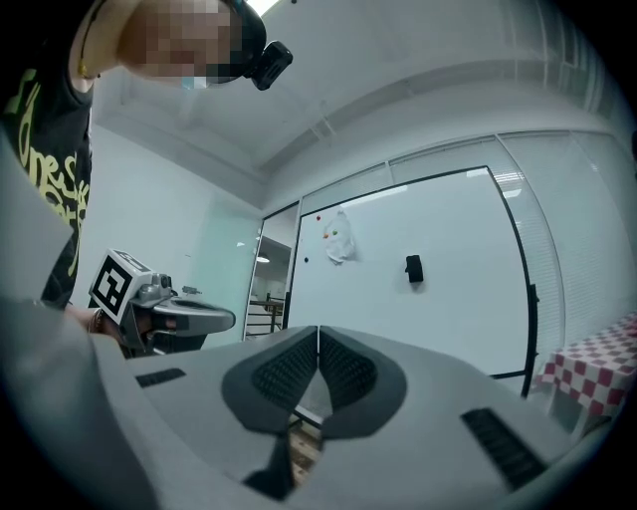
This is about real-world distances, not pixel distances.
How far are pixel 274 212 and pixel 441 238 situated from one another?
2.046m

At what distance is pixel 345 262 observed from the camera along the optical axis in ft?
2.455

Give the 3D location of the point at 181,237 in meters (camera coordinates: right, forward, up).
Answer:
(-1.575, 1.364, 0.156)

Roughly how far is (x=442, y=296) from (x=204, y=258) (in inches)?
83.34

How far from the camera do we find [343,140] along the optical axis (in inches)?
70.50

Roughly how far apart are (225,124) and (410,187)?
8.864 ft

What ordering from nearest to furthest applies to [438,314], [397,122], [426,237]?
[438,314]
[426,237]
[397,122]

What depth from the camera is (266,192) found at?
252.4 centimetres

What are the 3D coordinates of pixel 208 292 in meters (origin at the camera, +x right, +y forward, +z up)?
(-1.296, 1.499, -0.486)

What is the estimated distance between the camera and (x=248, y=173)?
2.187 m

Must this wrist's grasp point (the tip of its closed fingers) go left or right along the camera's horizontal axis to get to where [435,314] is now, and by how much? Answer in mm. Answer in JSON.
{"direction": "right", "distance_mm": 421}

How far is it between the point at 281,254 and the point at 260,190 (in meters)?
1.203

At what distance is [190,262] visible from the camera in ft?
4.624

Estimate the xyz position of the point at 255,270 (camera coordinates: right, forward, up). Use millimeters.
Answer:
(-908, 2041, -277)

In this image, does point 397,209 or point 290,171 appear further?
point 290,171

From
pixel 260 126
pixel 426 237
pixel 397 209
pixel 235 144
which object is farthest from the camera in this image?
pixel 235 144

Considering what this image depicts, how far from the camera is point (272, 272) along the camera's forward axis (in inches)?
84.69

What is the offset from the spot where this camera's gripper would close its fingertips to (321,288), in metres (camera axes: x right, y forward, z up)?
(0.024, 0.668, -0.143)

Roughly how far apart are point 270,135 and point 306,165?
757 millimetres

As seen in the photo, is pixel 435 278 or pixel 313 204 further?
pixel 313 204

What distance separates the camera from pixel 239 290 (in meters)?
1.802

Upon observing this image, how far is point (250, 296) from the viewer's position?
1.878 metres

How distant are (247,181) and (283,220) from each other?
0.932 m

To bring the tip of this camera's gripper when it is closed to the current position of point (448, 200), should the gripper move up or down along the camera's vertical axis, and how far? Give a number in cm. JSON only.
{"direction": "up", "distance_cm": 28.0}

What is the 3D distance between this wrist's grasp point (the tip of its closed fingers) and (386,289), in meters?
0.561

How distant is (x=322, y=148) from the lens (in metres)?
1.966

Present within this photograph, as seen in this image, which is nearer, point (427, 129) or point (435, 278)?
point (435, 278)
